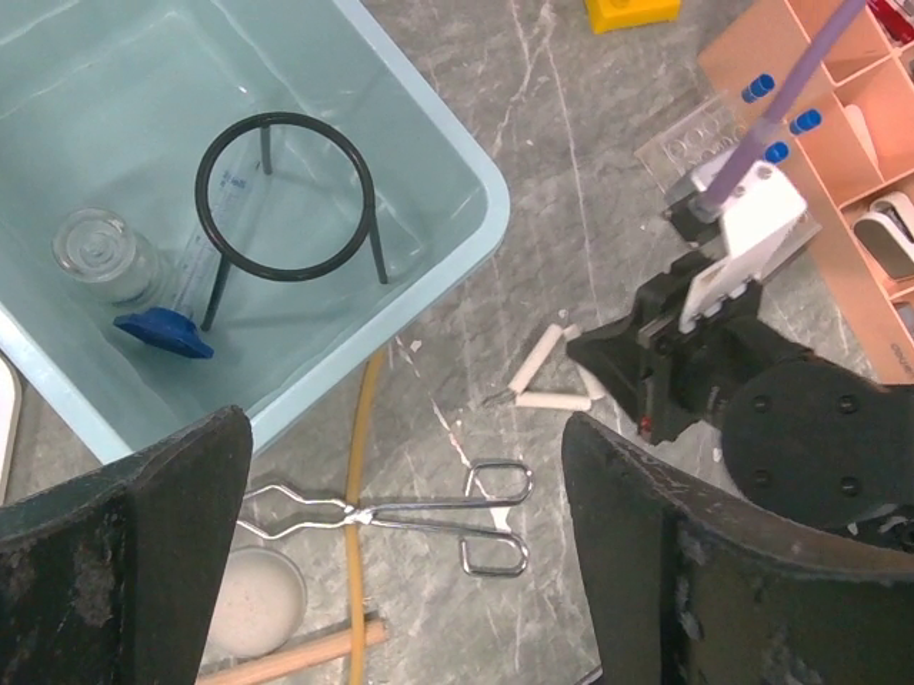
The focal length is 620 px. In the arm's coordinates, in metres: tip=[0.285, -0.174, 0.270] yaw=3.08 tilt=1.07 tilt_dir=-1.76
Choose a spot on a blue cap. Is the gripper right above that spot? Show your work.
Blue cap: pixel (160, 327)
Spot straight below the gripper: (330, 438)
Offset right in the image: about -0.100 m
Offset up in the image: about 0.058 m
Image right, in the arm's axes = (cos(yaw), sin(yaw)) = (cos(3.08), sin(3.08)) = (-0.998, 0.062)
Image up, in the arm's axes = (-sin(yaw), cos(yaw)) = (-0.062, -0.998)
Move = offset right * image right + offset up * image up = -0.100 * (-0.998, 0.062) + 0.058 * (-0.062, -0.998) = (0.096, -0.064) m
Goal = tip + move = (0.285, -0.174) + (0.096, -0.064) = (0.381, -0.238) m
Distance to move = sqrt(0.096^2 + (-0.064)^2) = 0.115 m
Lined up (within 0.02 m)? 0.115 >= 0.02, so no
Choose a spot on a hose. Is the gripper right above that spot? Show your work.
Hose: pixel (353, 578)
Spot straight below the gripper: (330, 438)
Offset right in the image: about 0.016 m
Offset up in the image: about -0.087 m
Image right, in the arm's axes = (cos(yaw), sin(yaw)) = (cos(3.08), sin(3.08)) = (-0.998, 0.062)
Image up, in the arm's axes = (-sin(yaw), cos(yaw)) = (-0.062, -0.998)
Move = offset right * image right + offset up * image up = 0.016 * (-0.998, 0.062) + (-0.087) * (-0.062, -0.998) = (-0.011, 0.088) m
Goal = tip + move = (0.285, -0.174) + (-0.011, 0.088) = (0.274, -0.086) m
Distance to move = sqrt((-0.011)^2 + 0.088^2) = 0.089 m
Lined up (within 0.02 m)? 0.089 >= 0.02, so no
